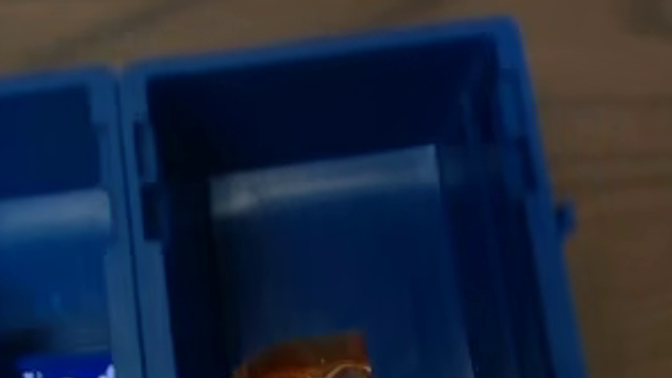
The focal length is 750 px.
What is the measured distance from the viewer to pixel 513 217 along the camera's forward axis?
184 millimetres

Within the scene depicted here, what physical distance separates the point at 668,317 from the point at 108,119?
0.195 metres

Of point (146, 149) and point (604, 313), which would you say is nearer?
point (146, 149)

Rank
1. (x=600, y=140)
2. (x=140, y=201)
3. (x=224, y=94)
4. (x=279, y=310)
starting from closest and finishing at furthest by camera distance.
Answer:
(x=140, y=201) < (x=224, y=94) < (x=279, y=310) < (x=600, y=140)

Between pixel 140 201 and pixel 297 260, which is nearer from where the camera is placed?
pixel 140 201

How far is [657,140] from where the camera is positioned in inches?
10.68

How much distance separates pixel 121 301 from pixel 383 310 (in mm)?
103

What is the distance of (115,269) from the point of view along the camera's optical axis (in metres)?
0.169

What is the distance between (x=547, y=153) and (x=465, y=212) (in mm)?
57

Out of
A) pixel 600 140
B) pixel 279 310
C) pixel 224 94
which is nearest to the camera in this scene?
pixel 224 94

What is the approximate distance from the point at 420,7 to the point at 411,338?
12.2 centimetres

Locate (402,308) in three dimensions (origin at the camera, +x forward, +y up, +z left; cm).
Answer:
(24.6, -4.0, -2.2)

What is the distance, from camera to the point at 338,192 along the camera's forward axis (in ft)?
0.835

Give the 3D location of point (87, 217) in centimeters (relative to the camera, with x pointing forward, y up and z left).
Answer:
(24.9, -1.0, 8.3)

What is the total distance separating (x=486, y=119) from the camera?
199 millimetres

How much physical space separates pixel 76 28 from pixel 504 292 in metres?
0.179

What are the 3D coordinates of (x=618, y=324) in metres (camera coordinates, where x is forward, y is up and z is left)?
(0.254, -0.047, -0.097)

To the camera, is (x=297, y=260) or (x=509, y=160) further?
(x=297, y=260)

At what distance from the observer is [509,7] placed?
0.282 meters

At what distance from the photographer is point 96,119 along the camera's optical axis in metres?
0.178

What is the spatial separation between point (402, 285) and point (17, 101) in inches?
5.14

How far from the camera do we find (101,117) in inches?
7.02

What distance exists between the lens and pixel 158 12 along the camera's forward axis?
27.6 centimetres
